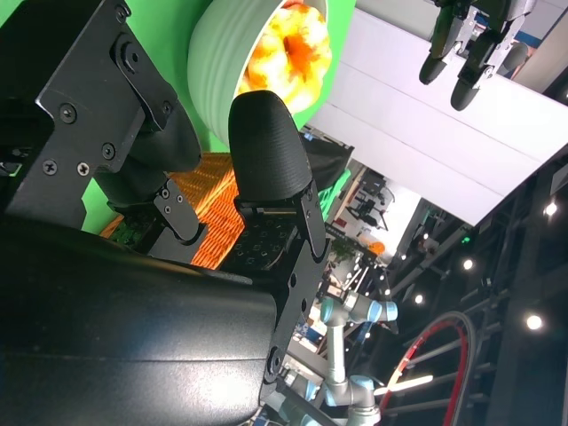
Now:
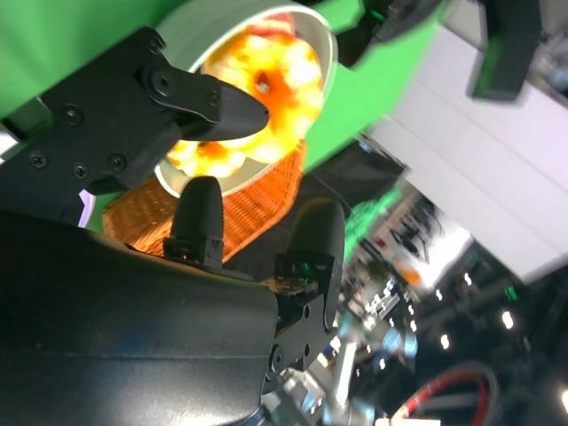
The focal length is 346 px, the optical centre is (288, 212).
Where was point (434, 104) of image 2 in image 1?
[362, 81]
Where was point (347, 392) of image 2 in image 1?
[344, 371]
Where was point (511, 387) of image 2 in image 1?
[485, 325]
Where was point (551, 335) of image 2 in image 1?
[508, 270]
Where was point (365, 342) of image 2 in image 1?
[348, 319]
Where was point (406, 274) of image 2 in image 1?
[372, 247]
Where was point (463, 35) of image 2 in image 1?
[375, 13]
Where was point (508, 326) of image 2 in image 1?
[470, 270]
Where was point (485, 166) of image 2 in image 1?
[421, 131]
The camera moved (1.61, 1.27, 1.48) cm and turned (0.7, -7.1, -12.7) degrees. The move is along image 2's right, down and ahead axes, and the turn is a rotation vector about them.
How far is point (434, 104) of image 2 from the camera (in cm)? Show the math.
In image 1: (362, 81)
Lens distortion: small
Without the rotation = (362, 81) rotated by (-0.7, 7.1, 12.7) degrees = (436, 106)
Parallax in x = 436 - 434 = 2 px, too small to triangulate
Depth by eye: about 244.6 cm
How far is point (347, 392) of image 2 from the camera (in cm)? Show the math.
In image 1: (344, 371)
Lens distortion: small
Without the rotation = (344, 371) rotated by (-0.7, 7.1, 12.7) degrees = (351, 393)
Parallax in x = 351 - 347 = 4 px, too small to triangulate
Depth by eye: about 152.1 cm
